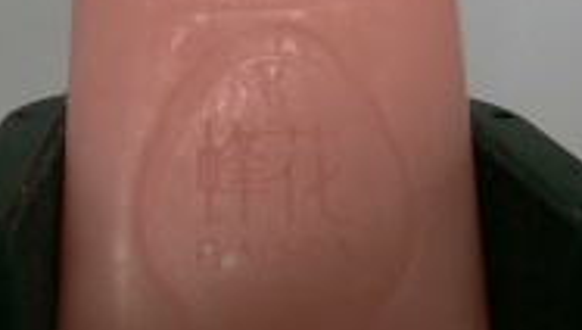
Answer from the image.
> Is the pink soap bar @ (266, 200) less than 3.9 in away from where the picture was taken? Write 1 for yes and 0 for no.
1
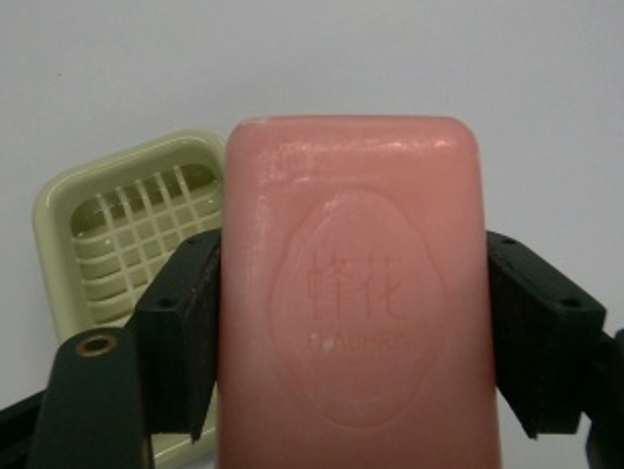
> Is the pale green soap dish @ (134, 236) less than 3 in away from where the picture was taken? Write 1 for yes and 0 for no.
0
